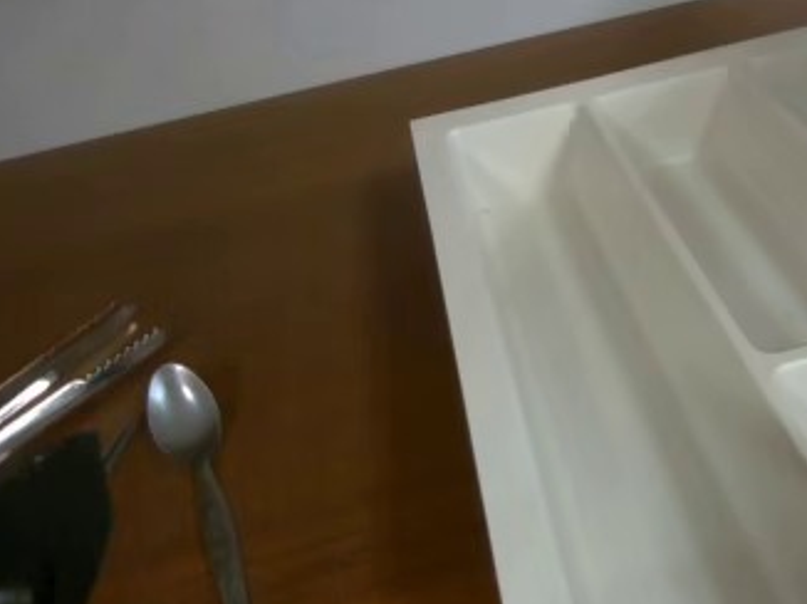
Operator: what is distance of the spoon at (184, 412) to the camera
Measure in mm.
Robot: Depth: 322 millimeters.
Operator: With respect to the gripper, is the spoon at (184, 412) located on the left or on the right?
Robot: Left, no doubt.
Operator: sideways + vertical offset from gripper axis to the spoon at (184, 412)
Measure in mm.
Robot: The gripper should go 123 millimeters left and 150 millimeters down.
